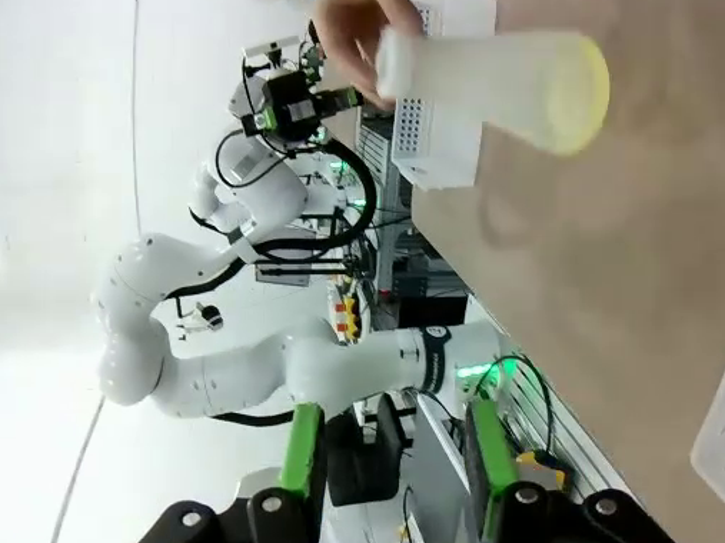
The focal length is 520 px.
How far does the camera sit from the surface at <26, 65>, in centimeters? 378.4 centimeters
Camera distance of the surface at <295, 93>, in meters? 0.629 meters
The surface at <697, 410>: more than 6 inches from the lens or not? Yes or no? yes
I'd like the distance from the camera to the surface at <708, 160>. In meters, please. 0.305 meters
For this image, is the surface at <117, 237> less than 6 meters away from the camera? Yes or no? yes
